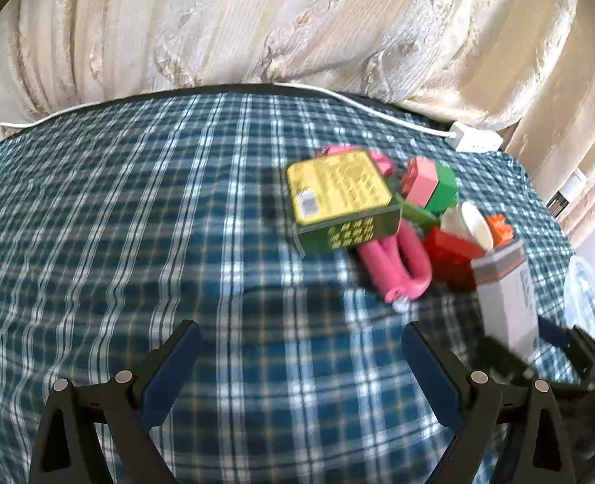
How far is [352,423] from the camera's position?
4.35 inches

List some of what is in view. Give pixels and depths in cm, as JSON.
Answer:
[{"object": "red brick", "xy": [449, 254], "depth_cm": 15.9}, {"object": "green-and-gold box", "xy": [341, 196], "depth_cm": 15.4}]

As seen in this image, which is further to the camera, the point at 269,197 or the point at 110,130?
the point at 110,130

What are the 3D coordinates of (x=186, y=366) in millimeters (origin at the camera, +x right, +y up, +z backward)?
(-45, -49, -87)

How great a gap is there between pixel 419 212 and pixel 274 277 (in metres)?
0.14

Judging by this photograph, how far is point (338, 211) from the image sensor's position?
0.15 meters

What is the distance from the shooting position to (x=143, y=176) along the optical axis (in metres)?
0.20

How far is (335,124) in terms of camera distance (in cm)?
30.5

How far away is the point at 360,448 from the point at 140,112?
0.42m

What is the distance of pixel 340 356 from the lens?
0.13m

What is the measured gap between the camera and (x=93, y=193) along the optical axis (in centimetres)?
17.7

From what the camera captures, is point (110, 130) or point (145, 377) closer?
point (145, 377)

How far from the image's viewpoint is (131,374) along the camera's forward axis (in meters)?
0.06

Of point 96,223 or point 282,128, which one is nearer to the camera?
point 96,223

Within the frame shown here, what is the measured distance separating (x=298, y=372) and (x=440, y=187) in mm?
175

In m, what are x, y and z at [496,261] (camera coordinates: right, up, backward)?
(0.128, -0.011, -0.128)

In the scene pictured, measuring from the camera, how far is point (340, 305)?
0.15 meters

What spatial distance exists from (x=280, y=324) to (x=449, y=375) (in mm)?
96
